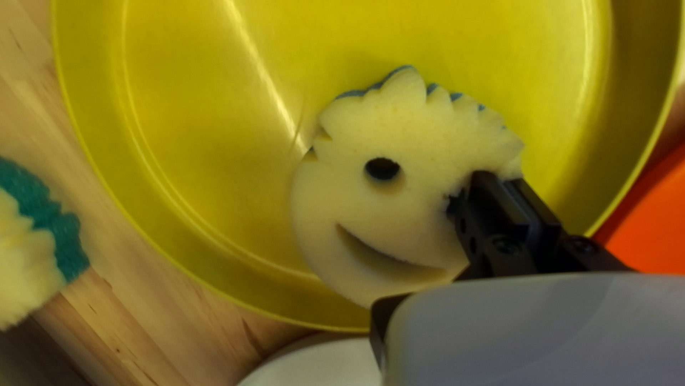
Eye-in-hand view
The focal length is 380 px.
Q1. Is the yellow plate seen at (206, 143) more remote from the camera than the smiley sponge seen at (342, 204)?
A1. Yes.

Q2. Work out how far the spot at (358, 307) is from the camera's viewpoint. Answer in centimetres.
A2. Its depth is about 20.8 cm.

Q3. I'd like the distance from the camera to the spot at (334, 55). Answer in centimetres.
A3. The camera is 17.2 cm from the spot at (334, 55).

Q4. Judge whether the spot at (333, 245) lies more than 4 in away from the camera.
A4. Yes.

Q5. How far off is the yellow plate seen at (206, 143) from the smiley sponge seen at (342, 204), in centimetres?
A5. roughly 8.0 cm

